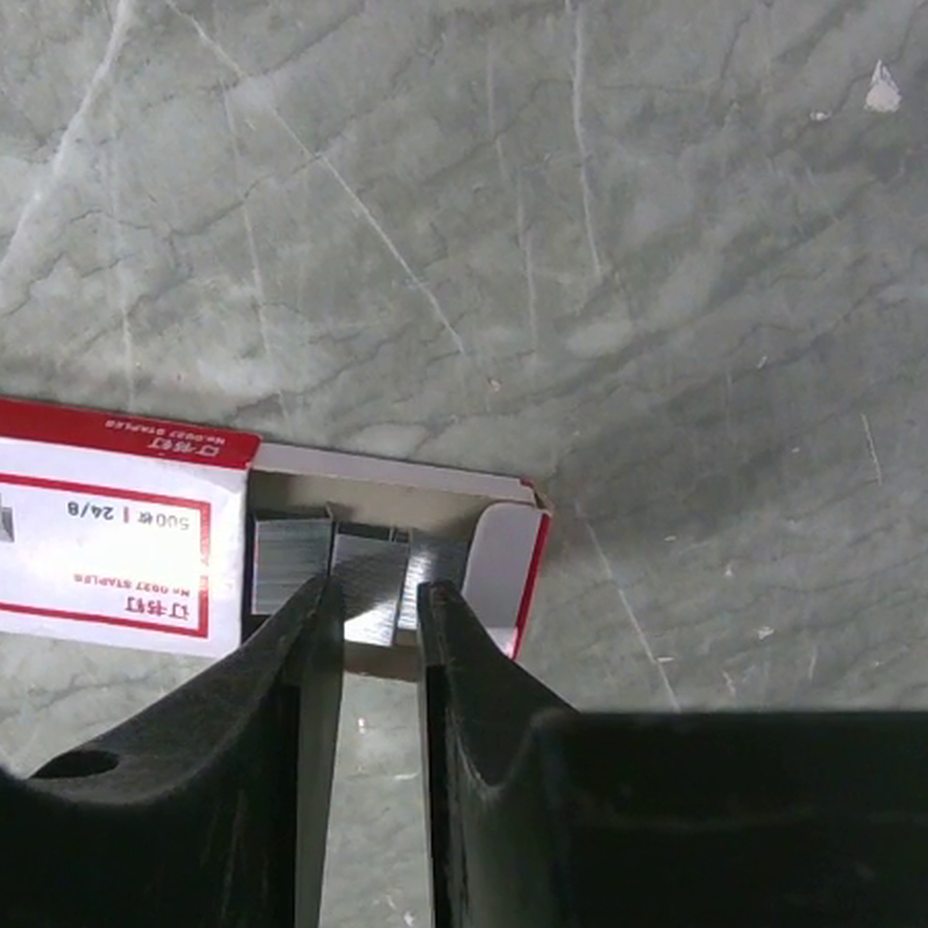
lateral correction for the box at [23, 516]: left
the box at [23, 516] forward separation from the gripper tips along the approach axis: 0.6 centimetres
